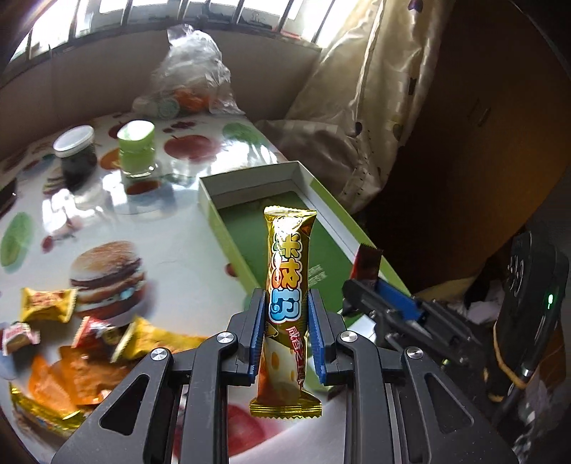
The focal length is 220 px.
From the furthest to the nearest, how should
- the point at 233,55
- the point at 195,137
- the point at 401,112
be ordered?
the point at 401,112, the point at 233,55, the point at 195,137

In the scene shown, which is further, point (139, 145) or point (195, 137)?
point (195, 137)

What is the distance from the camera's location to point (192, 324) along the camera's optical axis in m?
0.169

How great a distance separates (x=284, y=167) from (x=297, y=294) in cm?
22.2

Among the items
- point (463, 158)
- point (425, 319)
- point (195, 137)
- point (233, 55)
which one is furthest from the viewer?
point (463, 158)

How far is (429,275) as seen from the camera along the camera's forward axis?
0.779m

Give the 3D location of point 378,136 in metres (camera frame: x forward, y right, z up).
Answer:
(0.520, 0.262, 0.287)

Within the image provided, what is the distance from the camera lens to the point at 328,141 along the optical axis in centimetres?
56.3

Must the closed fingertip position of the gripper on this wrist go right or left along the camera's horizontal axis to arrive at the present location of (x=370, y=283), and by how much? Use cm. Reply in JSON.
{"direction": "right", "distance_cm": 7.3}

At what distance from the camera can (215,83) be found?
0.314 metres

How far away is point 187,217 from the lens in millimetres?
233

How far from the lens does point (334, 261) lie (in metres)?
0.256

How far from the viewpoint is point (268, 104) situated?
1.927ft

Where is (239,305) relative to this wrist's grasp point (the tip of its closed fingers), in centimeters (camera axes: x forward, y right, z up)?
(6.4, -4.1, -2.6)

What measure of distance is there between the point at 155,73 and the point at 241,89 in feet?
0.929

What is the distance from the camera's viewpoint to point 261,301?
107 mm

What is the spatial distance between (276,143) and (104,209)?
497 millimetres

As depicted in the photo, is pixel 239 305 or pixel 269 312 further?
pixel 239 305

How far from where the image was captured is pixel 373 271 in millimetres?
173

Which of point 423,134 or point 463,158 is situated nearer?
point 463,158

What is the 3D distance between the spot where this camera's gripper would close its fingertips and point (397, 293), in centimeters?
9.8

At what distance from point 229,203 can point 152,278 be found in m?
0.127

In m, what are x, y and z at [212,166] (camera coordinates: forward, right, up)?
(0.299, -0.104, 0.108)

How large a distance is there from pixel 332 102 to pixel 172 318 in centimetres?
69.9

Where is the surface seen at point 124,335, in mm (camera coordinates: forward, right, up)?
(123, -122, -73)

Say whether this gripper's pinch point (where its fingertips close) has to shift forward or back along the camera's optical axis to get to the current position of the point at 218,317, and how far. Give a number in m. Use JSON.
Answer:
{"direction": "forward", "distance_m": 0.051}

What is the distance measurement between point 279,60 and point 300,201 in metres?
0.503
